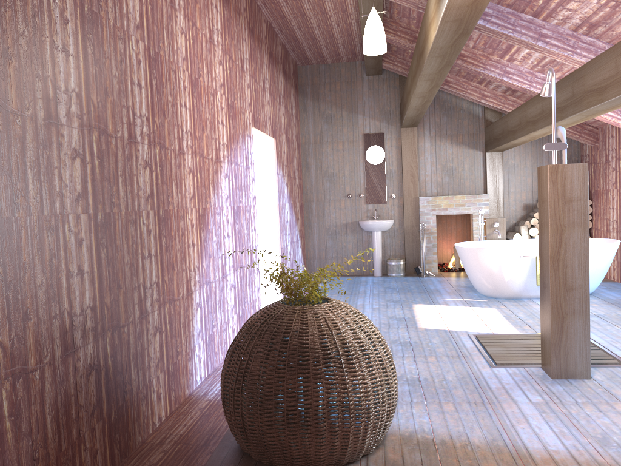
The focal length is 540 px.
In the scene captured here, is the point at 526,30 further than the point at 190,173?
Yes

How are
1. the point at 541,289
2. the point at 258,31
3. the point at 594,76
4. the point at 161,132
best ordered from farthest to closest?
the point at 258,31
the point at 594,76
the point at 541,289
the point at 161,132

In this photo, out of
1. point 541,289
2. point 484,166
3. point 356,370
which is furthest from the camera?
point 484,166

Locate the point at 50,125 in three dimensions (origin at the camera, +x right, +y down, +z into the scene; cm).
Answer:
(-110, -45, 227)

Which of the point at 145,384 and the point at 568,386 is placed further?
the point at 568,386

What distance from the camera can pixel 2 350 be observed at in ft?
6.38

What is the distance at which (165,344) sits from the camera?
3.37m

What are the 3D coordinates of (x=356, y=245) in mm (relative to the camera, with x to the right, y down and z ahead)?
(801, 215, 9291)

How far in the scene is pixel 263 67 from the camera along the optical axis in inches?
257

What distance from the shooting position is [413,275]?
29.3 ft

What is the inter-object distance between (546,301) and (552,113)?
135cm

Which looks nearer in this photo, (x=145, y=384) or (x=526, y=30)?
(x=145, y=384)

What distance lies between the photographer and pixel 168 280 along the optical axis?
347cm

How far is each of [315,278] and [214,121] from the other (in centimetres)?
217

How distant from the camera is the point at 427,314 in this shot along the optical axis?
5.97 meters

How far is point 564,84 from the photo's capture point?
5128 millimetres

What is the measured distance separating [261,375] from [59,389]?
0.88 m

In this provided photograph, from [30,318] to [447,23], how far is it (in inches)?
122

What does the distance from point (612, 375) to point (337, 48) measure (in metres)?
6.18

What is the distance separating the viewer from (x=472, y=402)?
133 inches

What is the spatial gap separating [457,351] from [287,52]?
558 cm

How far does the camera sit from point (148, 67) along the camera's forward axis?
3279 millimetres

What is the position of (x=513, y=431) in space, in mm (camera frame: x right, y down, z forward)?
(1110, 1083, 2933)
